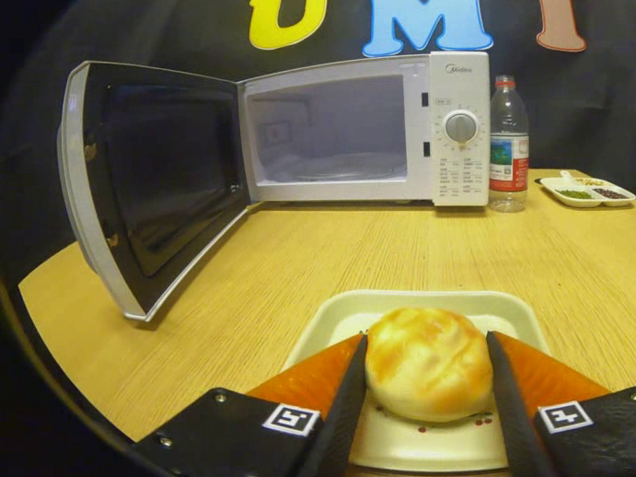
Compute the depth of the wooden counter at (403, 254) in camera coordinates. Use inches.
It's roughly 12.8 in from the lens.
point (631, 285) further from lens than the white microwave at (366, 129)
no
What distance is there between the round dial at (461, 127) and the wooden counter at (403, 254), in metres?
That's roughly 0.192 m.
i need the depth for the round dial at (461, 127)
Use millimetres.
312 mm, roughly.
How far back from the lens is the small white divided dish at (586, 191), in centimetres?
Its depth is about 33.9 cm.
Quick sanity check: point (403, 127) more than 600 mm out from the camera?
no
